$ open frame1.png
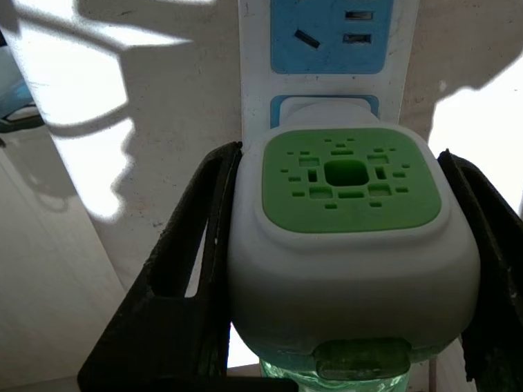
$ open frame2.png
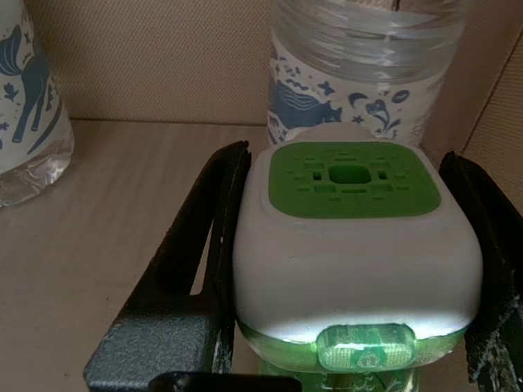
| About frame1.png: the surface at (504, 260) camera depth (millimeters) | 75 |
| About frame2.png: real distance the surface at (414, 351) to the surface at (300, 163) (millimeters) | 44 |
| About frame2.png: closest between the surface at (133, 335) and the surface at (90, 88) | surface at (133, 335) |
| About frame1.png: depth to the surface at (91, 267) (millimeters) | 1323 |
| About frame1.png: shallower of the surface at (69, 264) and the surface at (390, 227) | surface at (390, 227) |
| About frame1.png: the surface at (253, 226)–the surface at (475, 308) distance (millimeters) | 44 |
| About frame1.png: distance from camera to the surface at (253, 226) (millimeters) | 81 |
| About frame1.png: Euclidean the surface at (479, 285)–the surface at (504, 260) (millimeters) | 7 |
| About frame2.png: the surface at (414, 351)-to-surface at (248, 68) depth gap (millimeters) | 124 |
